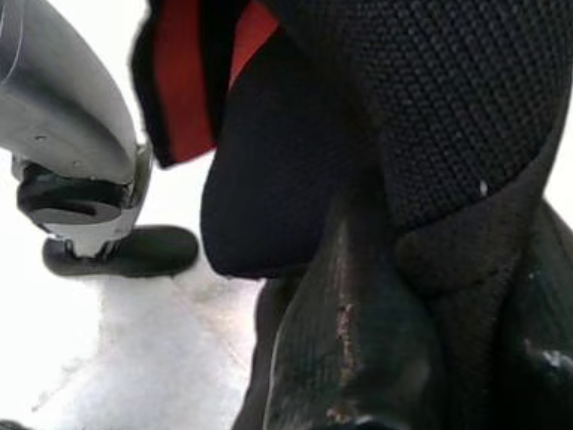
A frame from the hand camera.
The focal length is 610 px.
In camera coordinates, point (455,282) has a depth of 5.9 cm.
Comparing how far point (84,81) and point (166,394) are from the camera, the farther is point (166,394).
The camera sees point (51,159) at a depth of 41.2 cm.
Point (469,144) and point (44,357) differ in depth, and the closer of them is point (469,144).
